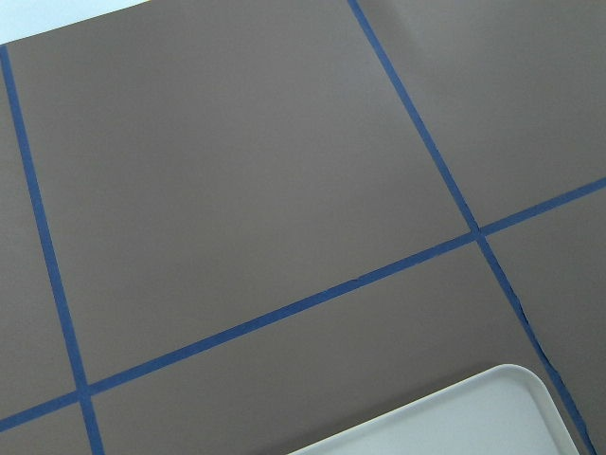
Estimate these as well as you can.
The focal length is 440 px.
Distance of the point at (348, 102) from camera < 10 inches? no
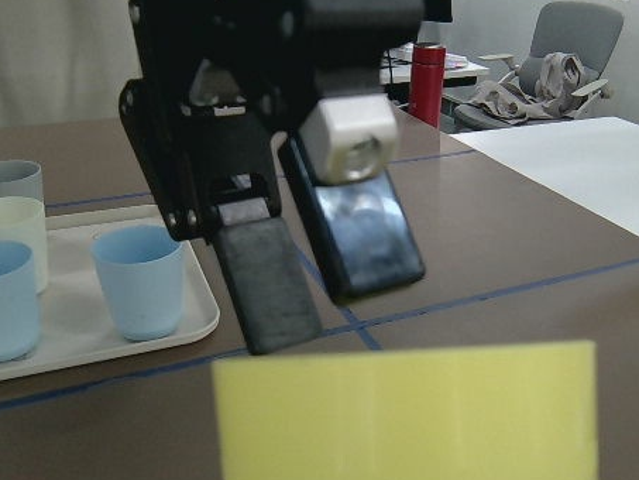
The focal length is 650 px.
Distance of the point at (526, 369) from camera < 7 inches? yes
